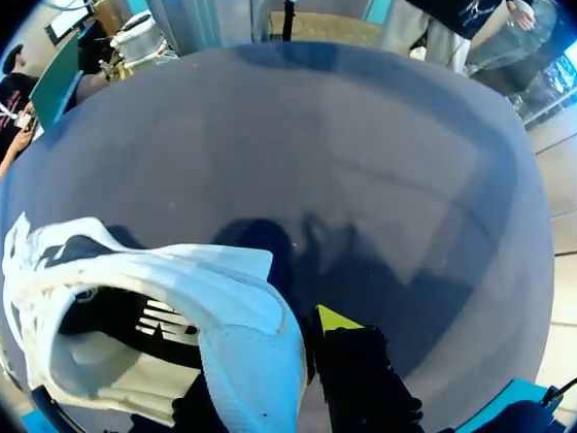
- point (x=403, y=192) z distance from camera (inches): 7.9
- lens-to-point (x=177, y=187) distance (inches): 7.4
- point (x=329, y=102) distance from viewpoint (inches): 8.5
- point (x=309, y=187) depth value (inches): 7.7
